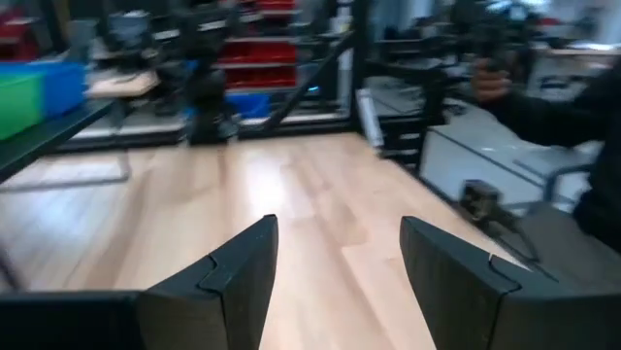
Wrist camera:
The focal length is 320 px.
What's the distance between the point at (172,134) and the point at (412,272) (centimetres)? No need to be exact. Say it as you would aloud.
Seventy-five centimetres
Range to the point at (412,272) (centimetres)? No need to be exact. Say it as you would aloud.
Ten centimetres
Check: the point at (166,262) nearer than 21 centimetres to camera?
Nope
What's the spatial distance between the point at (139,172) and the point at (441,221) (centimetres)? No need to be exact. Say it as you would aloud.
Fifty-four centimetres
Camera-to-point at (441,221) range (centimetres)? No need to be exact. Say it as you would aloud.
Forty-five centimetres
